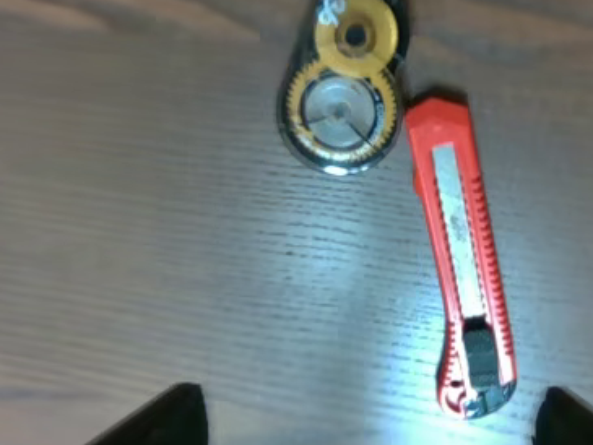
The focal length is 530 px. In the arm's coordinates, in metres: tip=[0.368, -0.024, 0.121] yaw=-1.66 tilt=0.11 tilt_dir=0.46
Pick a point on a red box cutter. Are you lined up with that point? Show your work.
Red box cutter: pixel (478, 362)
Going straight down, the gripper lands at: (385, 195)
Error right in the picture: about 0.041 m
Error up in the picture: about -0.069 m
Picture right, in the arm's axes = (cos(yaw), sin(yaw)) = (cos(-1.66), sin(-1.66)) = (-0.089, -0.996)
Picture up, in the arm's axes = (-sin(yaw), cos(yaw)) = (0.996, -0.089)
Move = error right * picture right + error up * picture up = 0.041 * (-0.089, -0.996) + (-0.069) * (0.996, -0.089) = (-0.072, -0.035) m
Goal = tip + move = (0.368, -0.024) + (-0.072, -0.035) = (0.296, -0.059) m
Distance to move = sqrt((-0.072)^2 + (-0.035)^2) = 0.080 m
Lined up (within 0.02 m)? 0.080 >= 0.02, so no
